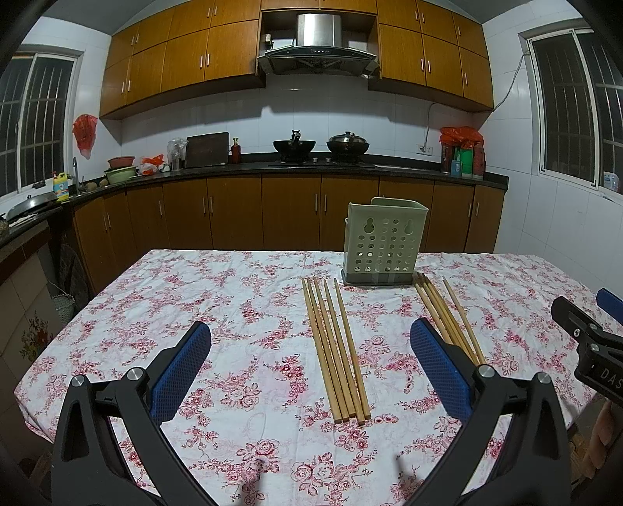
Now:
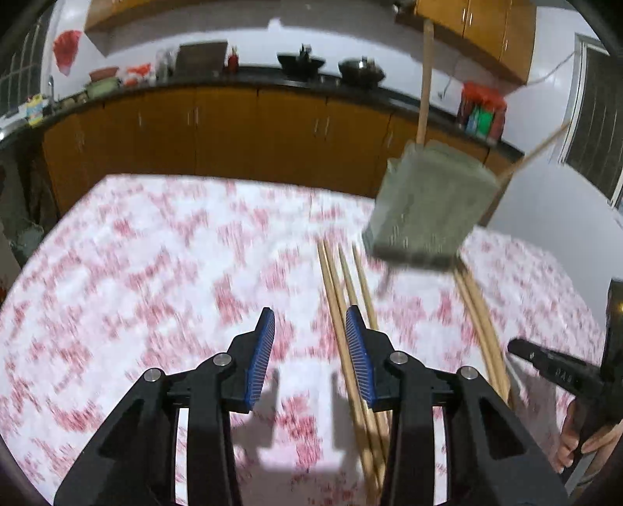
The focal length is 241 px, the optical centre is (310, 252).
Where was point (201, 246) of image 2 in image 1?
[231, 287]
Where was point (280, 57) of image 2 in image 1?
[276, 143]
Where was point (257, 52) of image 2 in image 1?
[254, 140]
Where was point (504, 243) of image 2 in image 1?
[477, 259]
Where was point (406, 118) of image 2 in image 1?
[393, 180]
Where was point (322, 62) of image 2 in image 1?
[312, 143]
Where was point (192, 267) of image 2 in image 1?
[227, 299]
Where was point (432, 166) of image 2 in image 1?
[366, 212]
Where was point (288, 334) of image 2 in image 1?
[287, 327]
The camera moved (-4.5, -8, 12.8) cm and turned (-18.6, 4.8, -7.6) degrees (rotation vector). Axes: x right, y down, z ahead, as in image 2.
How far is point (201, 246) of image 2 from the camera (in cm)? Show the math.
Match in image 1: (231, 287)
Lens distortion: too large to triangulate
Depth ≈ 25.0 cm
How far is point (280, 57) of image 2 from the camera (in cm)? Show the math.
Match in image 1: (276, 143)
Lens distortion: too large to triangulate
Depth ≈ 111.2 cm
